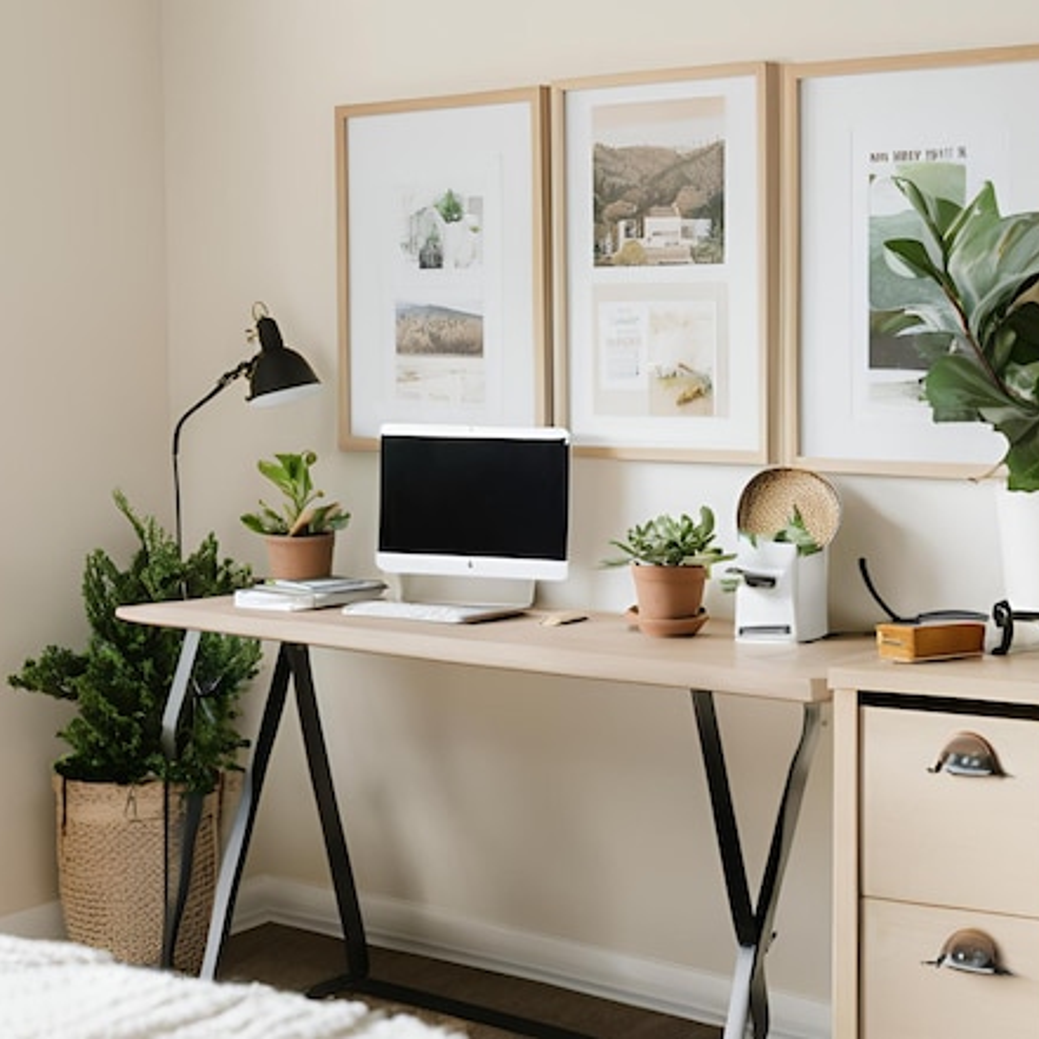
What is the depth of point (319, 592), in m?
3.430
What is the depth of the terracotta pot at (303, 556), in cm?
355.3
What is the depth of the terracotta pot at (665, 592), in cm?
306.2
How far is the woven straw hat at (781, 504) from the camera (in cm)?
315.2
